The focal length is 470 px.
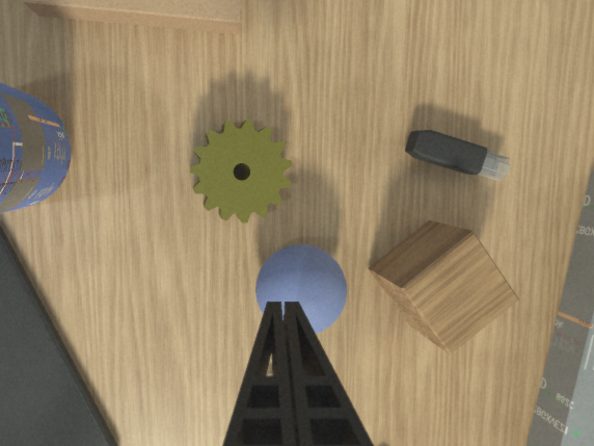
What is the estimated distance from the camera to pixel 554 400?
10.83 inches

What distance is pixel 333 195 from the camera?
9.63 inches

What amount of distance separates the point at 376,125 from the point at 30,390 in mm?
215

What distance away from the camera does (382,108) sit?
24.4cm

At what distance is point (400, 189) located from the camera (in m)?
0.252

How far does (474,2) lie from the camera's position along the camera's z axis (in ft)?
0.815

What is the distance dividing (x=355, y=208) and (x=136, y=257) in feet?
0.374

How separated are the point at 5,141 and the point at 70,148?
0.077 meters

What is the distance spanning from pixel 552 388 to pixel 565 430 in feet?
0.071

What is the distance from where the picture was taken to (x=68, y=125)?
21.1 cm

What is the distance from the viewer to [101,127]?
0.214 meters

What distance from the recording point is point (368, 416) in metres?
0.265

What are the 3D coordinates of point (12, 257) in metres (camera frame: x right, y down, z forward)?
(-0.132, 0.016, 0.206)

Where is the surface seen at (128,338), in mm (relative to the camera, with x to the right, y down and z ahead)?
(-85, 58, 230)
